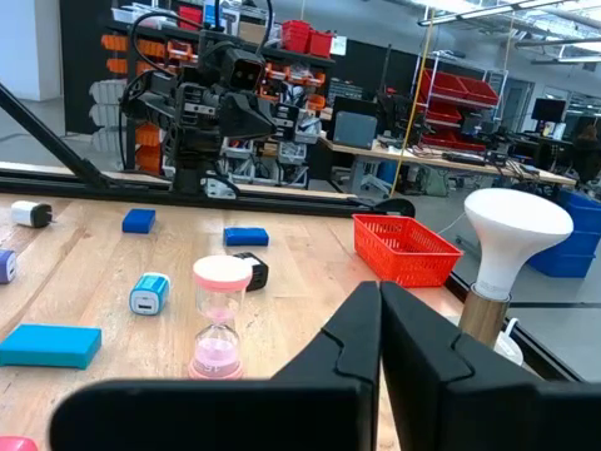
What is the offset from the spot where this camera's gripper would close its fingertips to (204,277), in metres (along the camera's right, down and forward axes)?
(-0.088, 0.018, 0.187)

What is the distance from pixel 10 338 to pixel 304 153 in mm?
2171

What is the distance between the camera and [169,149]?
707mm

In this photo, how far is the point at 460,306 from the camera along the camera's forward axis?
20.11 inches

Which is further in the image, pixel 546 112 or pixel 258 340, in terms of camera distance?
pixel 546 112

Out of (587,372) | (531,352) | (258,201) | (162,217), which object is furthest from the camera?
(587,372)

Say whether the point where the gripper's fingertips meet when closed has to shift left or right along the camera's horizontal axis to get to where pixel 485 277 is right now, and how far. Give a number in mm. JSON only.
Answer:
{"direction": "right", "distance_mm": 155}

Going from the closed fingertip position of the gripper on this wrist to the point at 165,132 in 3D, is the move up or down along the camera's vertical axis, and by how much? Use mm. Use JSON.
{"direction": "up", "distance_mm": 188}

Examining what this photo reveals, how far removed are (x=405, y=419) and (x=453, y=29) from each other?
5.08m

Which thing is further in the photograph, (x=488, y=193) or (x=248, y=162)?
(x=248, y=162)

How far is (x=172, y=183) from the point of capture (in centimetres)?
75.7

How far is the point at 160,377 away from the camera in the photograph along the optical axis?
0.33 meters

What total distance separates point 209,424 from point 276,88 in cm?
239.2

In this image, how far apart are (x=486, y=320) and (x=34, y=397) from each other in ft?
1.22

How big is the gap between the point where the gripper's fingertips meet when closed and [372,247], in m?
0.47

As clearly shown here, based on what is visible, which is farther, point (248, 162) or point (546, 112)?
point (546, 112)

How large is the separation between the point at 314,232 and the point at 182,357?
15.01 inches

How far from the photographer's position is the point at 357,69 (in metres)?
3.96

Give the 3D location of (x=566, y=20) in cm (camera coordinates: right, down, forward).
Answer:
(296.4, -228.6, 423.3)

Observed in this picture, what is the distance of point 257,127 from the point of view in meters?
0.54

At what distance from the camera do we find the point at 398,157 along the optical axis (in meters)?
2.36

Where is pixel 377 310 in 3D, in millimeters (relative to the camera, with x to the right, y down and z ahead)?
(16, 18, 83)

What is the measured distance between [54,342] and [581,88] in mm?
5686

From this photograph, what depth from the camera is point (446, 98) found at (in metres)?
3.28

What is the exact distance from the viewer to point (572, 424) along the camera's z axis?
3.3 centimetres

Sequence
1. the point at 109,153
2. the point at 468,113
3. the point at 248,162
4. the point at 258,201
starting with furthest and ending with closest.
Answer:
1. the point at 468,113
2. the point at 109,153
3. the point at 248,162
4. the point at 258,201

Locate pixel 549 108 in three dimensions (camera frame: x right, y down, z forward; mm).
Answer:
(2614, -1233, 4022)
